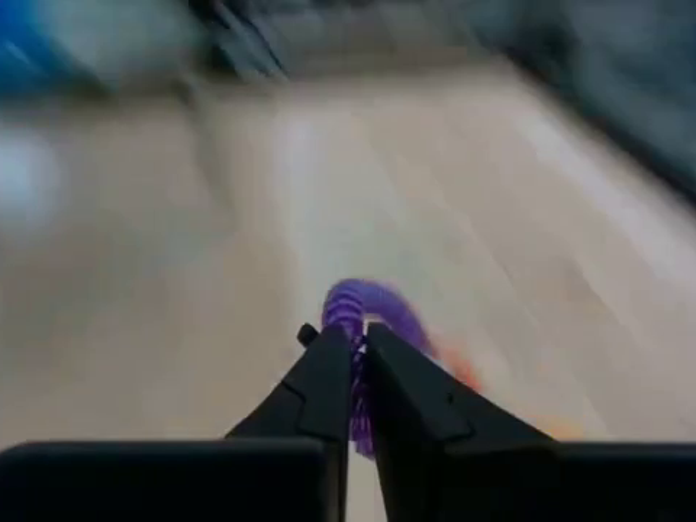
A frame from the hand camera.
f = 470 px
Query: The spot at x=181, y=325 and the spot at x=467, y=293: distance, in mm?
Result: Around 170mm, point to point.
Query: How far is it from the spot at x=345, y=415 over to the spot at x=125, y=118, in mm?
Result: 474mm or so.
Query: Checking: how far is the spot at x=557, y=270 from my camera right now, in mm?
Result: About 304mm from the camera.
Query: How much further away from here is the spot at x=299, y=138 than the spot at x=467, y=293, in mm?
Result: The gap is 132mm.
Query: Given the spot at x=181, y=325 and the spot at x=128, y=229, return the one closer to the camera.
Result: Should be the spot at x=181, y=325.
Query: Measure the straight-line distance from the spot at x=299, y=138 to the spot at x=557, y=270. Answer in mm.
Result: Just about 240mm.
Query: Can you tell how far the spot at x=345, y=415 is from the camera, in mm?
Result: The camera is 65mm from the spot at x=345, y=415.
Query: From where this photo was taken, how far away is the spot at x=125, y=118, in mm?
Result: It's roughly 450mm from the lens.
